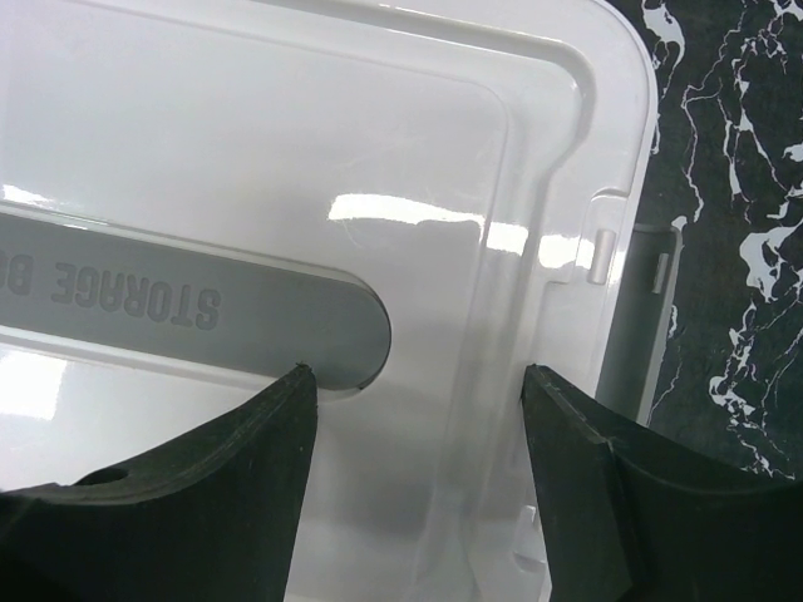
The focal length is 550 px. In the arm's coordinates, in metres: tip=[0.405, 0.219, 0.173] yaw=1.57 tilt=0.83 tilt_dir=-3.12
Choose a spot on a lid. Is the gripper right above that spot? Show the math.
Lid: pixel (232, 188)
Spot straight below the gripper: (399, 370)
Offset right in the image ≈ -0.045 m
Offset up in the image ≈ 0.050 m
Image right, in the arm's axes = (cos(yaw), sin(yaw)) = (cos(1.57), sin(1.57)) = (0.001, 1.000)
Image up, in the arm's axes = (-sin(yaw), cos(yaw)) = (-1.000, 0.001)
Move = offset right × image right + offset up × image up = -0.045 × (0.001, 1.000) + 0.050 × (-1.000, 0.001) = (-0.050, -0.045) m
Target = tip + move = (0.405, 0.219) + (-0.050, -0.045) = (0.355, 0.174) m
Length of the move = √((-0.050)² + (-0.045)²) = 0.067 m
Lined up (within 0.02 m)? 0.067 ≥ 0.02, so no
